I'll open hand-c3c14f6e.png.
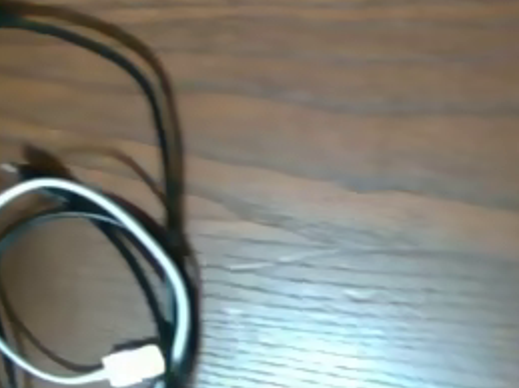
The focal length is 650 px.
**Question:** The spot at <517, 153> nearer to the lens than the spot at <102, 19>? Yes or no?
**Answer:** yes

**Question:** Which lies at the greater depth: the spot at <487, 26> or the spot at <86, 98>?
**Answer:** spot at <86, 98>

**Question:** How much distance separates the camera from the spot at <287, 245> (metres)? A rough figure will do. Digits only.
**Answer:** 0.24

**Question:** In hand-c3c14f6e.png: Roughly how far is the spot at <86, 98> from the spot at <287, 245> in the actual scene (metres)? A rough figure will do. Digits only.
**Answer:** 0.10

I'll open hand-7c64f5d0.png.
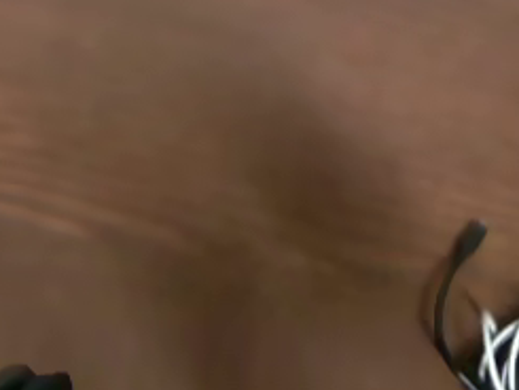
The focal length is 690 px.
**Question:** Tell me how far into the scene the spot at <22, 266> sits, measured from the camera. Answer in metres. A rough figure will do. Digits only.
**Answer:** 0.37

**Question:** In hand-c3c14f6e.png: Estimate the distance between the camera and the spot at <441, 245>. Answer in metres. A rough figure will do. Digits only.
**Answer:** 0.22

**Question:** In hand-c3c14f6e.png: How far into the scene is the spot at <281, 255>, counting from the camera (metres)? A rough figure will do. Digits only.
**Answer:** 0.24

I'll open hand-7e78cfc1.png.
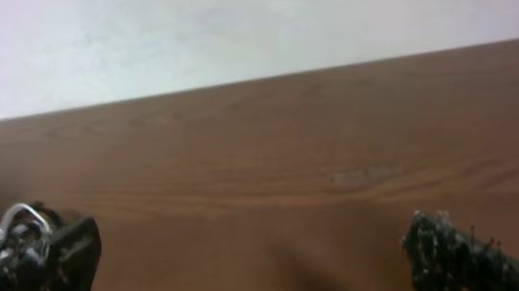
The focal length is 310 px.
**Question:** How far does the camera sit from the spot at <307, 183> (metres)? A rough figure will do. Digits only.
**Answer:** 0.36

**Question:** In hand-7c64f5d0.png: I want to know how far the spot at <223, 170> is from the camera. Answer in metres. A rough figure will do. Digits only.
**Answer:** 0.40

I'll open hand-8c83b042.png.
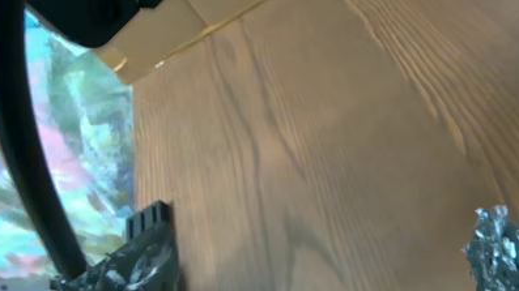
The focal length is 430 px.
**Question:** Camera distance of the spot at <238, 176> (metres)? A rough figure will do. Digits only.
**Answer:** 0.62

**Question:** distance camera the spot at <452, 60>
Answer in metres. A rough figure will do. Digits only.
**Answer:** 0.53

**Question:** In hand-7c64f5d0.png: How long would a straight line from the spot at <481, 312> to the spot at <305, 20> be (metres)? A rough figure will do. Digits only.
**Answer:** 0.22

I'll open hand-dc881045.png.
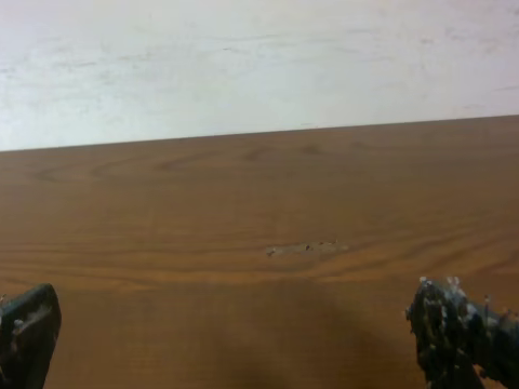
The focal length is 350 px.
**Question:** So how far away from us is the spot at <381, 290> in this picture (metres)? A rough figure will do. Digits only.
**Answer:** 0.31

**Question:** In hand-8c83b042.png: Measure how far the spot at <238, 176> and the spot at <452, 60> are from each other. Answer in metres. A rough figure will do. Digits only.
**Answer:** 0.34

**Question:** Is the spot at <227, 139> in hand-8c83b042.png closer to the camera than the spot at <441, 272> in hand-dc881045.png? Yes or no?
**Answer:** no

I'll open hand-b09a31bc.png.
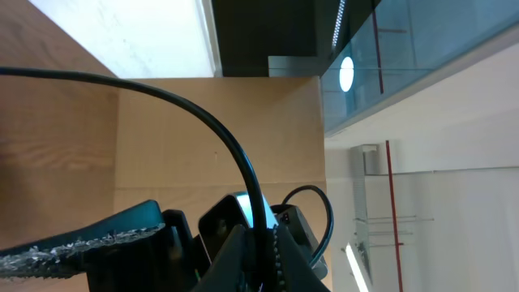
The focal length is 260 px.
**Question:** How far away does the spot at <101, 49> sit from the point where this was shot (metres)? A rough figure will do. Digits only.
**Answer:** 0.79

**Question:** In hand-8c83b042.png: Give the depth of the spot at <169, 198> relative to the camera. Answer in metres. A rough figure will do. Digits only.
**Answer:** 0.67

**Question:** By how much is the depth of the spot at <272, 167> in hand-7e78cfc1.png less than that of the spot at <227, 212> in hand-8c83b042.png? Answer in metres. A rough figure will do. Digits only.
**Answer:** 0.21

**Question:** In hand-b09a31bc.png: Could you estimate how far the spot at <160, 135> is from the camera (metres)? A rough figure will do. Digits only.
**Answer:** 0.98

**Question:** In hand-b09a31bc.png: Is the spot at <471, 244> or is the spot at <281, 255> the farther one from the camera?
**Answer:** spot at <471, 244>

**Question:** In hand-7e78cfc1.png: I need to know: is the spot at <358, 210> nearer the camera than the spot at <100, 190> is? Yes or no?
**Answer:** yes

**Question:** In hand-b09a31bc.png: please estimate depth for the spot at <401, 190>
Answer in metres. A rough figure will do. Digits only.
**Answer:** 3.22

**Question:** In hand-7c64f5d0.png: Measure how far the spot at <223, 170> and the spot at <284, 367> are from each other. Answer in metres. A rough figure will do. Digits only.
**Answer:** 0.12

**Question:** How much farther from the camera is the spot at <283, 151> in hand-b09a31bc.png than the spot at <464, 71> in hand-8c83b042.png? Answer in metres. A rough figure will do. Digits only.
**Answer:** 0.49

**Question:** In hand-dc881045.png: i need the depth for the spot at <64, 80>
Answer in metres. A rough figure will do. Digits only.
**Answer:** 0.54

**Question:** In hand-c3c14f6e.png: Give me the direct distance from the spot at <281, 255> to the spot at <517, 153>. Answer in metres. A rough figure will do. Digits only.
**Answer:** 0.09

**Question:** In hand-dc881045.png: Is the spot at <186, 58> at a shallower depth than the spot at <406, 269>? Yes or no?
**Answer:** no

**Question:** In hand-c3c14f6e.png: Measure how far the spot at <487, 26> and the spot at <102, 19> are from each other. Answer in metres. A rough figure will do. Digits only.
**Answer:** 0.14

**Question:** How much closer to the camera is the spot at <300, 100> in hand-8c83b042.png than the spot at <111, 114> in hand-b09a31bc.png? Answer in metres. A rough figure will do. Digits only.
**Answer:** 0.29

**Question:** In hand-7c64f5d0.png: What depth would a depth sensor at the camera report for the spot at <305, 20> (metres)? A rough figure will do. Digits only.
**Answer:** 0.45

